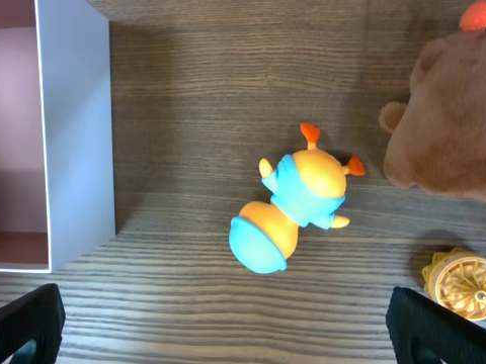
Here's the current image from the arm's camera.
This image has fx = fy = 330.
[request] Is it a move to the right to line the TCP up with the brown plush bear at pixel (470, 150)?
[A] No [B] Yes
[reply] [B] Yes
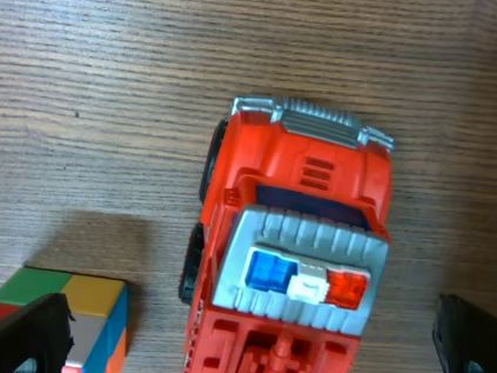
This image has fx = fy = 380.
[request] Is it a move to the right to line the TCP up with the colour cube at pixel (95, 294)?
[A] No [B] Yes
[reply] [A] No
